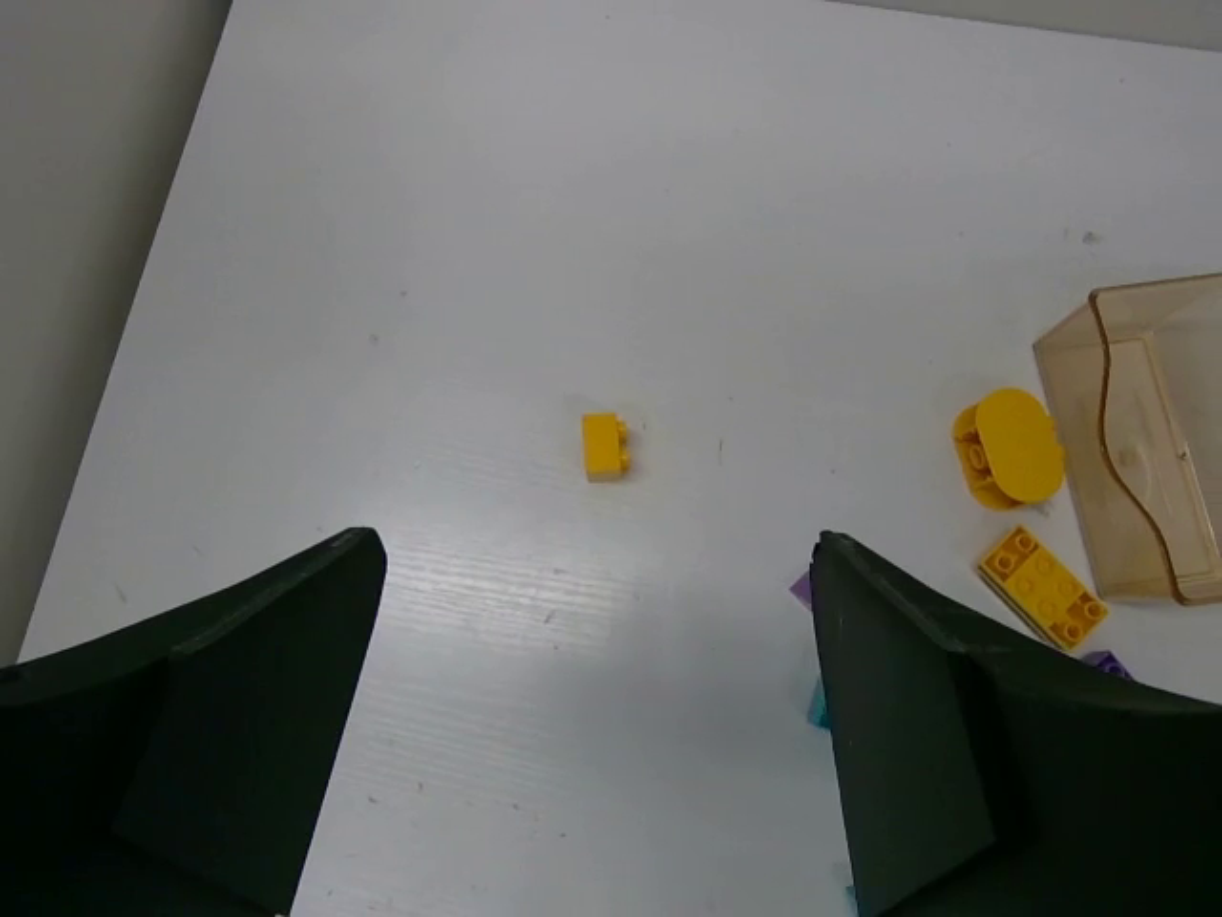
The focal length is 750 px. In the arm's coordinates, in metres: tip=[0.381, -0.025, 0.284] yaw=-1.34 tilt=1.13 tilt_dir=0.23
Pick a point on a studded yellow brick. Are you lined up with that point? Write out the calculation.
Studded yellow brick: pixel (604, 434)
Where the gripper would land if it went straight down: (601, 618)
Offset right in the picture ≈ 0.002 m
Offset up in the picture ≈ 0.094 m
Picture right, in the arm's axes = (cos(yaw), sin(yaw)) = (cos(-1.34), sin(-1.34)) = (0.229, -0.973)
Picture up, in the arm's axes = (-sin(yaw), cos(yaw)) = (0.973, 0.229)
Move = offset right · picture right + offset up · picture up = 0.002 · (0.229, -0.973) + 0.094 · (0.973, 0.229) = (0.092, 0.020) m
Goal = tip + move = (0.381, -0.025) + (0.092, 0.020) = (0.473, -0.005) m
Distance to move = √(0.092² + 0.020²) = 0.094 m
Lined up (within 0.02 m)? 0.094 ≥ 0.02, so no
